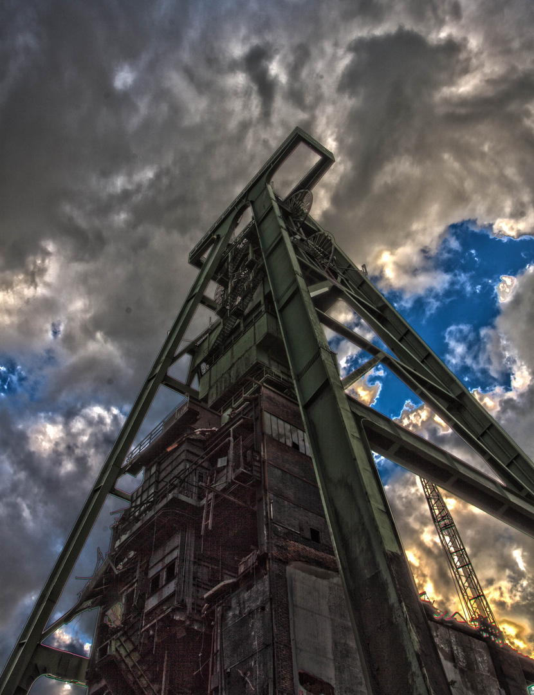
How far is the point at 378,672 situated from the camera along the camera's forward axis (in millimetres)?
5664

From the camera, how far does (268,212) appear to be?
16.3 metres

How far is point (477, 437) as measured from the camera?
46.1ft

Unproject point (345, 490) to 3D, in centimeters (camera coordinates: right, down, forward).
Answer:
(112, 205, 729)

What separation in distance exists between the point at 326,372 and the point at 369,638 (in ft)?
13.3

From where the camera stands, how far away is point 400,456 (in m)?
9.66

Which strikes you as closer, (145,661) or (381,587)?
(381,587)

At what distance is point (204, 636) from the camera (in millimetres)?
15305

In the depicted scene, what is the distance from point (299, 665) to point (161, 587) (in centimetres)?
614

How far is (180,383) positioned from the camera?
24.6 meters

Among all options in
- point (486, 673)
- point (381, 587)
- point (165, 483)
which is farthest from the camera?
point (165, 483)

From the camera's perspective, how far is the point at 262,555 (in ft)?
46.4

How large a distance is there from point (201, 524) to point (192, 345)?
1171cm

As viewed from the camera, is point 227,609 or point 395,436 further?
point 227,609

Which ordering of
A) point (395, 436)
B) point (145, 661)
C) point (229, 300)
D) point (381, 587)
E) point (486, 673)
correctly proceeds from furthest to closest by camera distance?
point (229, 300), point (145, 661), point (486, 673), point (395, 436), point (381, 587)

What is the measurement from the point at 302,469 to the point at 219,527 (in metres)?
3.48

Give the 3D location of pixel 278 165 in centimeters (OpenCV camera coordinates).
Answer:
(47, -759, 2119)

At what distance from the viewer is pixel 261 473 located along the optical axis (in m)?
16.7

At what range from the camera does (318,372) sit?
29.3 feet

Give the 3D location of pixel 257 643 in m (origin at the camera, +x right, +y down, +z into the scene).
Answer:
(-0.23, 7.39, 12.73)

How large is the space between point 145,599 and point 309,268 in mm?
12759

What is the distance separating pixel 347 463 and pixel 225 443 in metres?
11.7

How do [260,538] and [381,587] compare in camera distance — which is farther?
[260,538]
